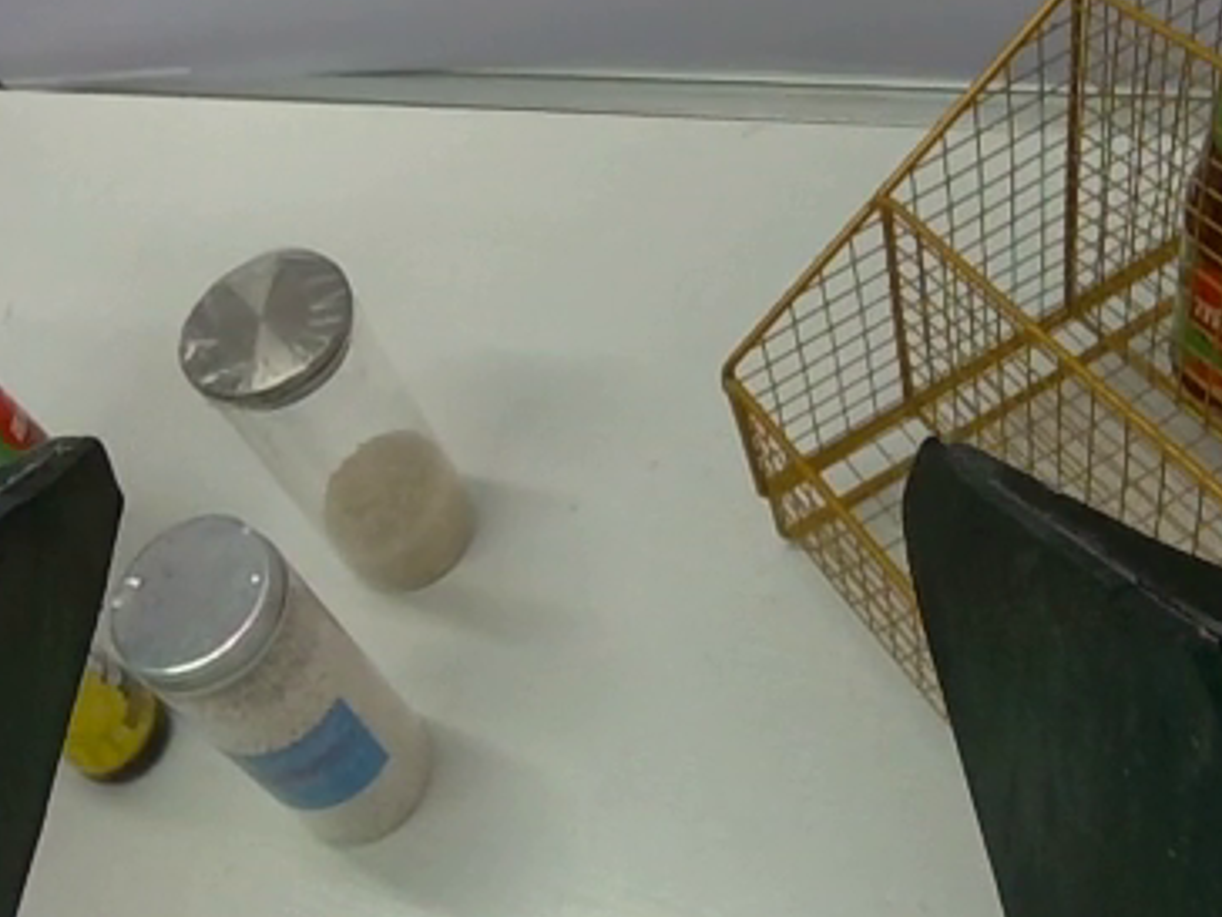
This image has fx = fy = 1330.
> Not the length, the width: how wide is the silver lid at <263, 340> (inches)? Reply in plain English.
The silver lid at <263, 340> is approximately 2.6 in in width.
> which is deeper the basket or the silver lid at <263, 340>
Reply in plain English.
Of the basket and the silver lid at <263, 340>, the more remote from the camera is the silver lid.
